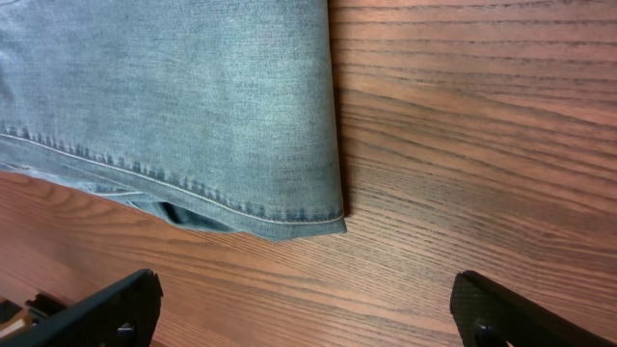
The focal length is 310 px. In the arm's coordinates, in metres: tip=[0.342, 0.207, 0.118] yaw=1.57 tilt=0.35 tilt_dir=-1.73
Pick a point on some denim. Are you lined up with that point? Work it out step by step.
Denim: at (168, 104)
Going straight down, the gripper lands at: (372, 159)
Gap right in the image ~ -0.153 m
Gap up in the image ~ 0.029 m
Image right, in the arm's axes = (cos(yaw), sin(yaw)) = (cos(1.57), sin(1.57)) = (0.001, 1.000)
Image up, in the arm's axes = (-sin(yaw), cos(yaw)) = (-1.000, 0.001)
Move = gap right * image right + gap up * image up = -0.153 * (0.001, 1.000) + 0.029 * (-1.000, 0.001) = (-0.029, -0.153) m
Goal = tip + move = (0.342, 0.207) + (-0.029, -0.153) = (0.313, 0.054) m
Length of the move = sqrt((-0.029)**2 + (-0.153)**2) = 0.156 m
Lined up (within 0.02 m)? 0.156 >= 0.02, so no
